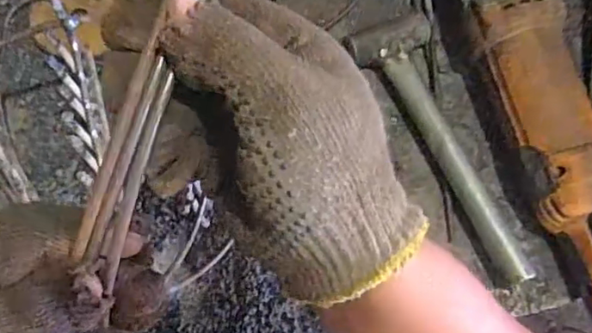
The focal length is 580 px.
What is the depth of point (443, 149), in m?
0.45
